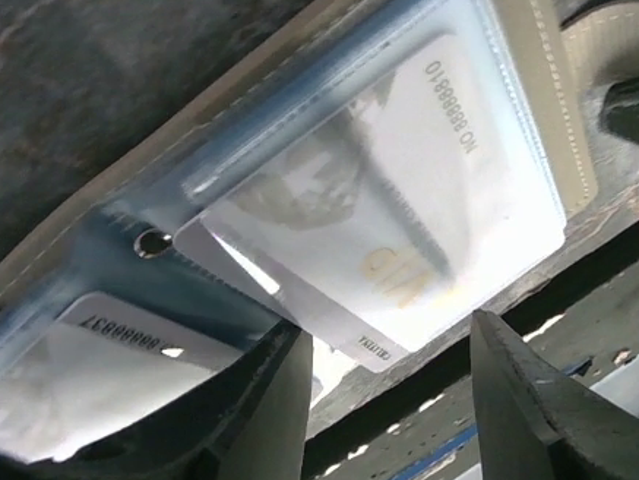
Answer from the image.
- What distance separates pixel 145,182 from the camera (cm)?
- I'd say 9.7 centimeters.
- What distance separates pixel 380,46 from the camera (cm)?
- I'd say 9.2 centimeters.
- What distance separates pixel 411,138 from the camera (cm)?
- I'd say 10.9 centimeters.
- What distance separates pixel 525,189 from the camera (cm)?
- I'd say 13.6 centimeters.
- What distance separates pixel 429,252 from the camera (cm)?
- I'd say 13.6 centimeters.
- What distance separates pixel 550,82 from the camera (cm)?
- I'd say 12.4 centimeters.
